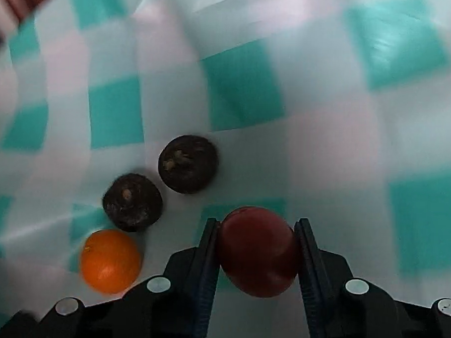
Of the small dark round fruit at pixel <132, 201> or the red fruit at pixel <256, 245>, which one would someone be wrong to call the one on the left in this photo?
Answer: The red fruit.
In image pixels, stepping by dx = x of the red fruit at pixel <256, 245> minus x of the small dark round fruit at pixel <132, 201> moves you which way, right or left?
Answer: Right.
